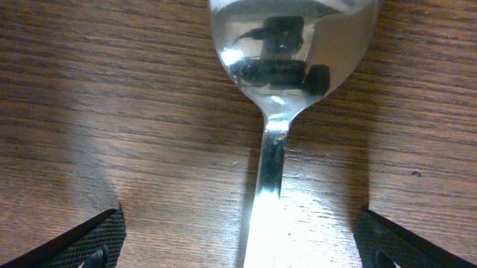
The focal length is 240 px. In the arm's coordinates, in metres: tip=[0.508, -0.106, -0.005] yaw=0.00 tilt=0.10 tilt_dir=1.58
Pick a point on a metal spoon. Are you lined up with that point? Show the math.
Metal spoon: at (292, 42)
Where the gripper would land: (235, 217)
Offset right in the image: about 0.015 m
Offset up in the image: about 0.066 m
Image right, in the arm's axes = (cos(yaw), sin(yaw)) = (cos(0.00), sin(0.00)) = (1.000, 0.000)
Image up, in the arm's axes = (-sin(yaw), cos(yaw)) = (0.000, 1.000)
Move = offset right * image right + offset up * image up = 0.015 * (1.000, 0.000) + 0.066 * (0.000, 1.000) = (0.015, 0.066) m
Target = tip + move = (0.508, -0.106) + (0.015, 0.066) = (0.523, -0.040) m
Distance to move = sqrt(0.015^2 + 0.066^2) = 0.068 m
Lined up (within 0.02 m)? 0.068 >= 0.02, so no
